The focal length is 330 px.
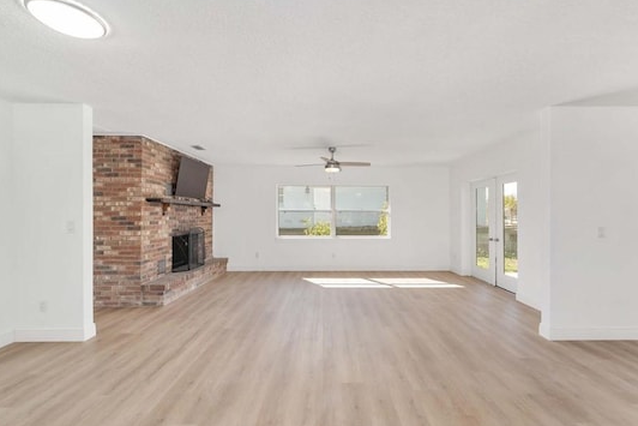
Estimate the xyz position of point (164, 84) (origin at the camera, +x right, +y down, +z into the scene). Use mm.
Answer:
(-1367, -1143, 3002)

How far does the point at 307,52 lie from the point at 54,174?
3.20 meters

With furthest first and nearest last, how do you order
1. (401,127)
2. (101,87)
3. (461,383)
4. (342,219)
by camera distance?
1. (342,219)
2. (401,127)
3. (101,87)
4. (461,383)

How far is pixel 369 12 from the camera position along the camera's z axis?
1.87 m

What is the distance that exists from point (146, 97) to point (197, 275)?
149 inches

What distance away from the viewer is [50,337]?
3.69 metres

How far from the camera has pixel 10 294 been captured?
12.1 ft

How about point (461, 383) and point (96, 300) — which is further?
point (96, 300)

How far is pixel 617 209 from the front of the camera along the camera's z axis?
3.54 m

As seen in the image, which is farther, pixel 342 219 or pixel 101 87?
pixel 342 219

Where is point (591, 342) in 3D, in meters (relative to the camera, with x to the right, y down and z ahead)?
(2.96, 1.40, 3.44)

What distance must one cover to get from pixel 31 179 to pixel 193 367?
2761mm

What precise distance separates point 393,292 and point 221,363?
3521 millimetres

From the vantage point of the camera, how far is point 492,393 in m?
2.45

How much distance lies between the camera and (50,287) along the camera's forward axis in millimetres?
3722

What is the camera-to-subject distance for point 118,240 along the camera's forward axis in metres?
5.07

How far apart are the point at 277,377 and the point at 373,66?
2635 mm

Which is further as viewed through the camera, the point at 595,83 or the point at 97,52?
the point at 595,83

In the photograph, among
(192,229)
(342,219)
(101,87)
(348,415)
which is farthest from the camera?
(342,219)

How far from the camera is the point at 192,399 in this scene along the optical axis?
8.05ft

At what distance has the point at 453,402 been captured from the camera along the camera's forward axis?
2.33 meters

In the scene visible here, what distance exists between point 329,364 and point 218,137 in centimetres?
365

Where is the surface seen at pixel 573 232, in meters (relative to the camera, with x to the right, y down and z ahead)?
(2.84, 0.21, 3.55)
